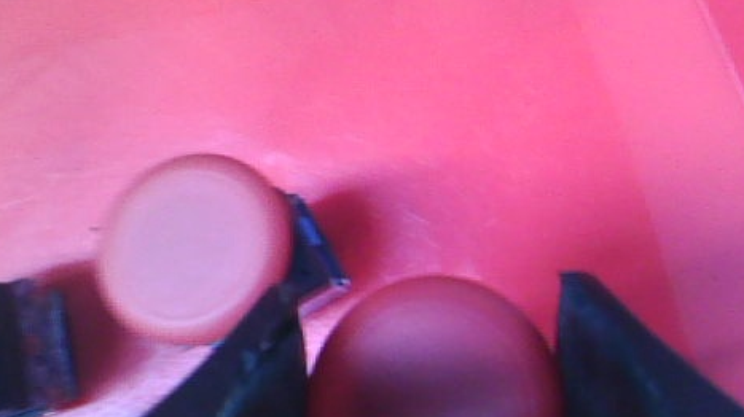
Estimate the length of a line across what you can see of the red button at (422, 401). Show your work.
Physical size ≈ 3.4 cm
Edges: (308, 401), (561, 401)
Size in the image = 561 - 308 = 253 px
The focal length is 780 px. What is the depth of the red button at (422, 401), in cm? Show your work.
Distance = focal length × physical size / size in the image = 780 × 3.4 / 253 = 10.5 cm
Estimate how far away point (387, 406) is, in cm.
10.4
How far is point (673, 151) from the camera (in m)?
0.237
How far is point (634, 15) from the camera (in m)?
0.250
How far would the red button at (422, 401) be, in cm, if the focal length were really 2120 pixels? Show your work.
Distance = focal length × physical size / size in the image = 2120 × 3.4 / 253 = 28.5 cm
